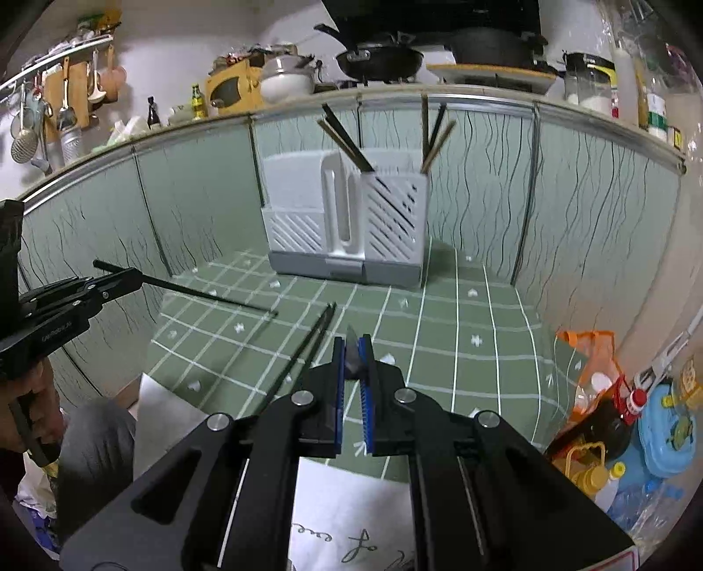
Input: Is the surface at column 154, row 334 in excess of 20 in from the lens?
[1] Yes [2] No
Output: [2] No
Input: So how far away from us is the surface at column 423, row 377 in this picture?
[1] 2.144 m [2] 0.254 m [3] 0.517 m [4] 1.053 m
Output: [2] 0.254 m
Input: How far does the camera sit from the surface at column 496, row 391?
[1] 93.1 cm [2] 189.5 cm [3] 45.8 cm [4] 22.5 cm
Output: [4] 22.5 cm
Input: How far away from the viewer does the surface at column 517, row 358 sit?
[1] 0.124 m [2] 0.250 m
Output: [2] 0.250 m
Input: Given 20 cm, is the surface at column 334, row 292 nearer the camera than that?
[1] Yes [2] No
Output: [2] No
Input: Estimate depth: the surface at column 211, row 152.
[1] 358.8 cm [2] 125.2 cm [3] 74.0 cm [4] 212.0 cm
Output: [3] 74.0 cm
